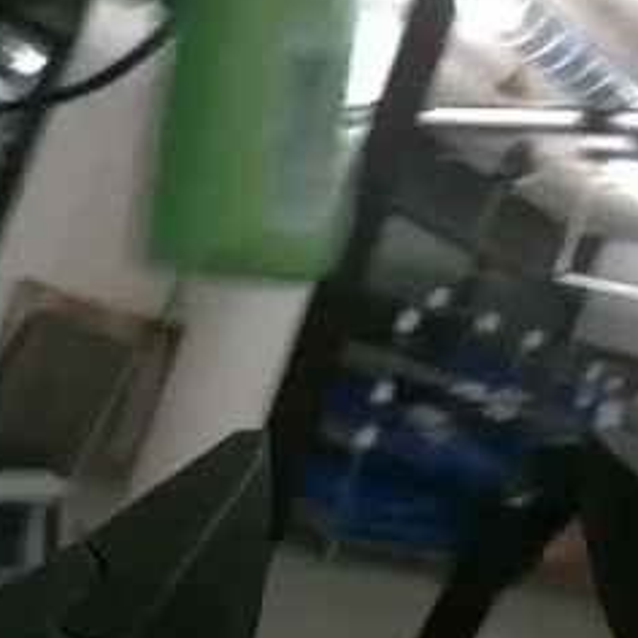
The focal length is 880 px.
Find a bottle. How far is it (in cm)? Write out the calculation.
Location: (268, 25)
Endpoints: (171, 26), (351, 47)
Span in pixels = √((351 - 171)² + (47 - 26)²) = 181 px
Physical span ≈ 2.7 cm
Distance = focal length · physical span / span in pixels = 880 · 2.7 / 181 = 13.1 cm
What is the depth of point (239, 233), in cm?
12.9
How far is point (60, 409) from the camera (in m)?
2.417
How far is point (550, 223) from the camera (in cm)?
596.4
